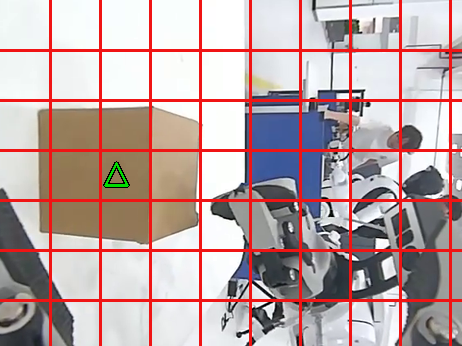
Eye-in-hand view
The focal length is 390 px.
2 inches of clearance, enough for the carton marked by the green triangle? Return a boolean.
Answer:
false
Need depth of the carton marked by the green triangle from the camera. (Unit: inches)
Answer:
9.3 inches
